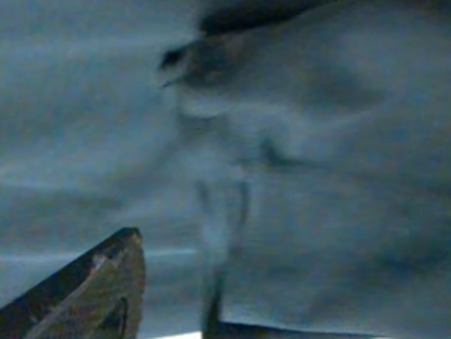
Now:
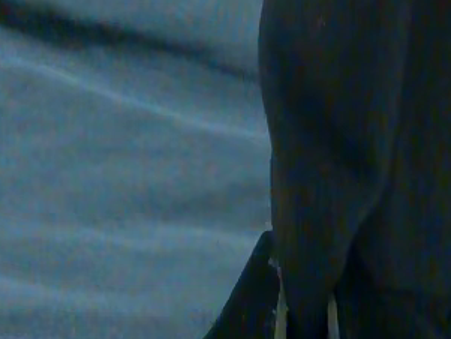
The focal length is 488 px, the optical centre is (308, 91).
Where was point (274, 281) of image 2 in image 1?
on the gripper
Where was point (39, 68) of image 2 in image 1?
out of view
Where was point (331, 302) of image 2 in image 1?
on the gripper
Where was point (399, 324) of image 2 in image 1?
on the gripper
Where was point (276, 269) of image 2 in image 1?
on the gripper
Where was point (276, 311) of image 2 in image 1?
on the gripper
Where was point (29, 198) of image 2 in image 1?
out of view
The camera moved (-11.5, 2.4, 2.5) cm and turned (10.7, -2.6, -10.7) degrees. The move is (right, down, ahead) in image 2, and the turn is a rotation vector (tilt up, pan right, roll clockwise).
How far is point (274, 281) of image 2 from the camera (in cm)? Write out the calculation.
Same point in image 1: it moves with the camera, so can't triangulate
Estimated depth ≈ 7.4 cm
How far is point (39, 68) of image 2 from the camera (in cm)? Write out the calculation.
Same point in image 1: out of view, so can't triangulate
Estimated depth ≈ 15.7 cm
